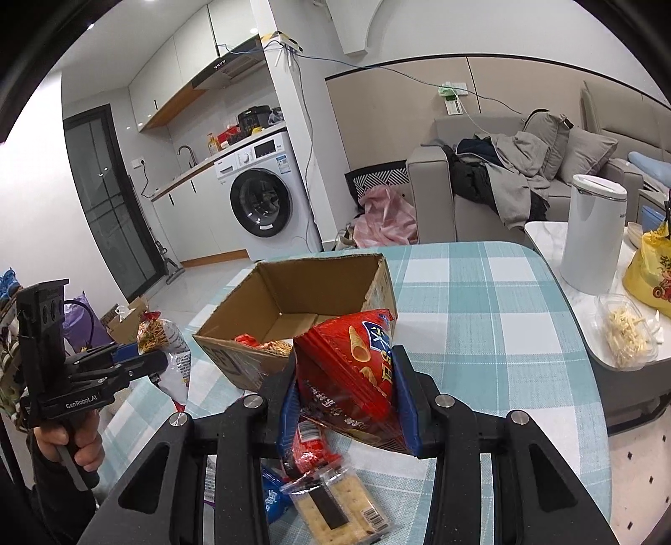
- what is distance of the spot at (272,239) to the camera
Use cm. No need to be exact. Digits only.
= 202
- Now determine: the spot at (403,489) or the spot at (139,177), which is farther from the camera?
= spot at (139,177)
- Give me the depth of the spot at (248,203). Use cm. No need to be exact. Digits only.
= 185
- how much behind the spot at (215,372) is the spot at (250,125)
Use cm. No need to be exact. Digits only.
= 129
- Is the spot at (307,101) less than 290 centimetres away from where the picture was taken?
= yes
